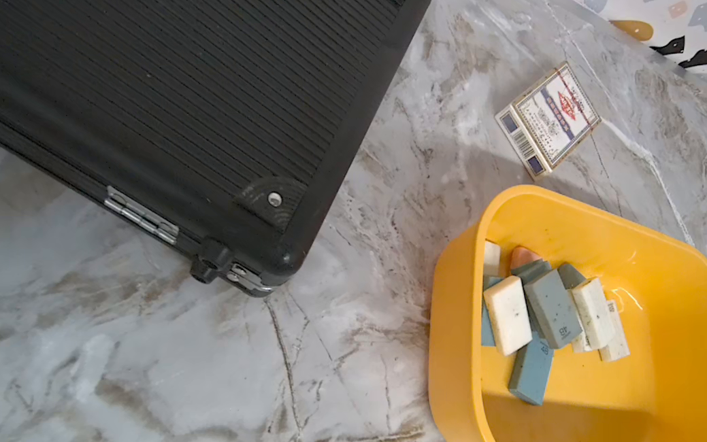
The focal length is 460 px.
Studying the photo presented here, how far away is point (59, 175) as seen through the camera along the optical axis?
0.727 ft

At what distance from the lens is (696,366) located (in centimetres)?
33.3

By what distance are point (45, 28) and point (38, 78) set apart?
20mm

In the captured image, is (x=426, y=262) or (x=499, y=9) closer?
(x=426, y=262)

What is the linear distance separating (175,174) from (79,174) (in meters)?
0.05

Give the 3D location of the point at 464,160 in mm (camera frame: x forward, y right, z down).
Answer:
(349, 83, -39)

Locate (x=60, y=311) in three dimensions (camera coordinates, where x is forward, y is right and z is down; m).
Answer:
(0.216, -0.136, 0.041)

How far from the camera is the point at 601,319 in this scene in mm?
313

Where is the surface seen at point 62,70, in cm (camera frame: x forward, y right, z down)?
(19.5, -11.2, -5.2)

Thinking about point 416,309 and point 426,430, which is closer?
point 426,430

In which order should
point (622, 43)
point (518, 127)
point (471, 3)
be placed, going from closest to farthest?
point (518, 127)
point (471, 3)
point (622, 43)

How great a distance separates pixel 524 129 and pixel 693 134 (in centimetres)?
27.4

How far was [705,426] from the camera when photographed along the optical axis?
0.31m

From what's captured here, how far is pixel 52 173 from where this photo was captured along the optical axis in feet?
0.74

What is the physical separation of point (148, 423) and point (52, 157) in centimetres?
11.9

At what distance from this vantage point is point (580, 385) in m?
0.33

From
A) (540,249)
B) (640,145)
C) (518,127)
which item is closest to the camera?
(540,249)

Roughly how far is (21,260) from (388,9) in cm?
21.9

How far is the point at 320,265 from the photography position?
10.83 inches

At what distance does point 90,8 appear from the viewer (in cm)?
20.7

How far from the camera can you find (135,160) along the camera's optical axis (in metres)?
0.20

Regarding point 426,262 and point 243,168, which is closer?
point 243,168

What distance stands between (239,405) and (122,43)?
16.3cm
